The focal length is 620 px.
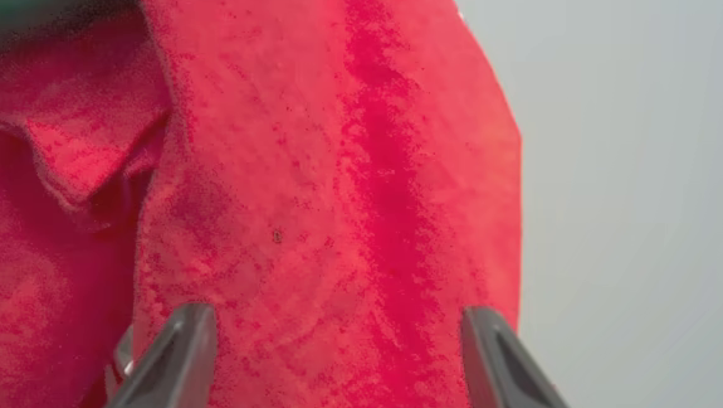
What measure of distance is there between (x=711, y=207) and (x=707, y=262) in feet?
0.186

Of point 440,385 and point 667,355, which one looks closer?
point 440,385

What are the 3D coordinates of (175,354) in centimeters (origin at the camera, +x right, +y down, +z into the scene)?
(-2.9, 2.3, 9.2)

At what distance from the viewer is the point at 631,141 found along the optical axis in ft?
2.131

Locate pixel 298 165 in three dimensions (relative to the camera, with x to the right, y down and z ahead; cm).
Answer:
(-1.3, -0.8, 12.9)

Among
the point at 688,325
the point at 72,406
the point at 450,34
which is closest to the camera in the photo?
the point at 72,406

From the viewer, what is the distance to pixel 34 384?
11.9cm

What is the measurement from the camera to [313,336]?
0.128 m

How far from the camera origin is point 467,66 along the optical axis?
0.156 meters

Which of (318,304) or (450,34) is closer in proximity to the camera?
(318,304)

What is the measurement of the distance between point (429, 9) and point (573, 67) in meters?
0.546

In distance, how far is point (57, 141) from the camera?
0.382 feet

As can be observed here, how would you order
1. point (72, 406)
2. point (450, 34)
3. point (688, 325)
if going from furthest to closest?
point (688, 325), point (450, 34), point (72, 406)

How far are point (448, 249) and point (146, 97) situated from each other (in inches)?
2.81

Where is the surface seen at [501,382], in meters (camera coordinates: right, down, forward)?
(0.020, 0.025, 0.088)

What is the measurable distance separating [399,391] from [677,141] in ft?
1.906

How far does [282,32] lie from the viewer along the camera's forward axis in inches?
4.94

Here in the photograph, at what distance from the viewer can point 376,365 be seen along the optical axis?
13.7cm

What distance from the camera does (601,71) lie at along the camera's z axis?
2.119ft

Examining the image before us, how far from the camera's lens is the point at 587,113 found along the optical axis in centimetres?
66.2

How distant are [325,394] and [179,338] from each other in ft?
0.143

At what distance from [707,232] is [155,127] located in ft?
2.094

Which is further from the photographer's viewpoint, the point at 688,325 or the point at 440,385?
the point at 688,325
